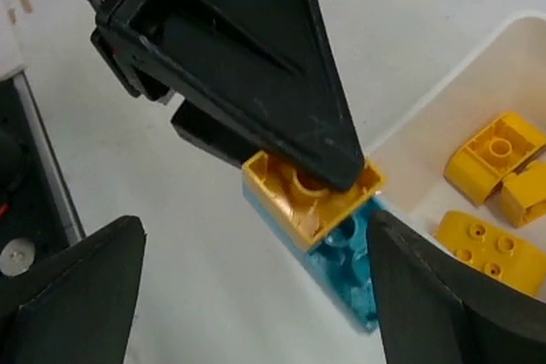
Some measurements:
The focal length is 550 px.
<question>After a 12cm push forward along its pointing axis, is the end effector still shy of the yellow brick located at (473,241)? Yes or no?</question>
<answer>no</answer>
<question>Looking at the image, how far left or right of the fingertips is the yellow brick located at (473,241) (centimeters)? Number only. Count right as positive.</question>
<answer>+11.5</answer>
